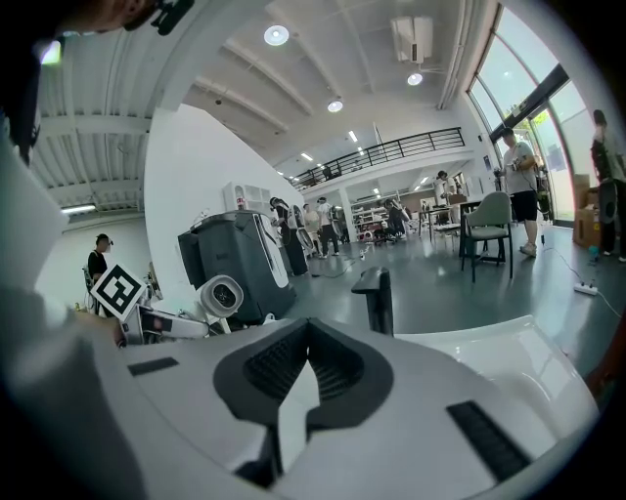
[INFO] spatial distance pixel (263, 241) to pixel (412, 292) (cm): 148
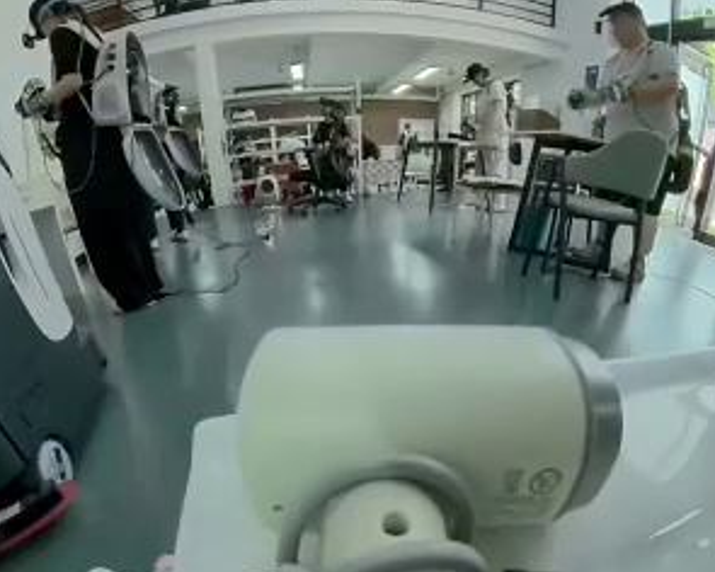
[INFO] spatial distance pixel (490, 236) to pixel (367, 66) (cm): 442
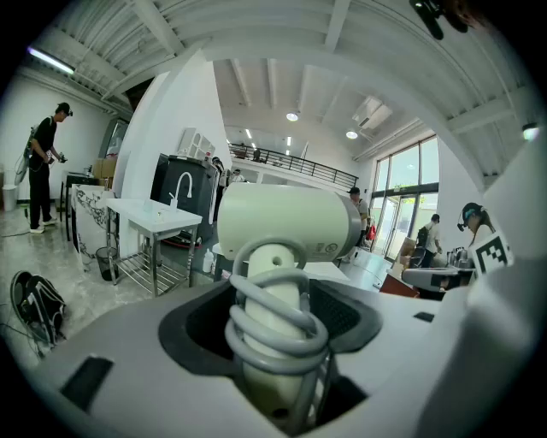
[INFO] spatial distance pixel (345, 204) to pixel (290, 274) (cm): 8
